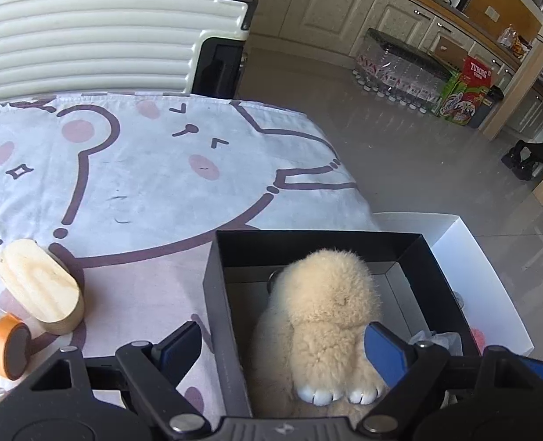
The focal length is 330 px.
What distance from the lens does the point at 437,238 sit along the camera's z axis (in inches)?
24.42

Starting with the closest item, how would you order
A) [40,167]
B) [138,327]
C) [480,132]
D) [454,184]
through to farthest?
[138,327], [40,167], [454,184], [480,132]

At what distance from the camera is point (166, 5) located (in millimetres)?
353

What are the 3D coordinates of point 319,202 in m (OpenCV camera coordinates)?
(0.057, -0.022, 0.392)

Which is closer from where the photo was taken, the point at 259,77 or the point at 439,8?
the point at 259,77

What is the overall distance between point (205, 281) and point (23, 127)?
0.336 metres

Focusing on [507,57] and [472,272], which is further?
[507,57]

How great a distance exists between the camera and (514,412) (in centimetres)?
4.9

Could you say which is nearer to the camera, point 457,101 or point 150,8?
point 150,8

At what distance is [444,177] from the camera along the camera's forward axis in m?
1.003

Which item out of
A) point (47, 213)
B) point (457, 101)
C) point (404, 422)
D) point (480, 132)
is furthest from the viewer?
point (480, 132)

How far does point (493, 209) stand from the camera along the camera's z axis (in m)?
1.005

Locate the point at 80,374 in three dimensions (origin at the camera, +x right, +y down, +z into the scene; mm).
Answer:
(-54, 41, 73)

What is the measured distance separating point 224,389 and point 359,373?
0.298 ft

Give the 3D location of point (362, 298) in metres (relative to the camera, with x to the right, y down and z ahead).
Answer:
(0.061, 0.051, 0.209)

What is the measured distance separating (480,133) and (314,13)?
1.117 m

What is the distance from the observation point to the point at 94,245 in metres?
0.264

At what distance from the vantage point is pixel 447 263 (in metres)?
0.599

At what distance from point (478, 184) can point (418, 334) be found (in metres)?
1.088

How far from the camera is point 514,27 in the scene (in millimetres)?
1758

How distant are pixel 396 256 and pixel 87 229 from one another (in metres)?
0.301

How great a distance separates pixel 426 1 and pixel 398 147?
0.830 m

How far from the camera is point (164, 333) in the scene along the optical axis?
23.2 cm
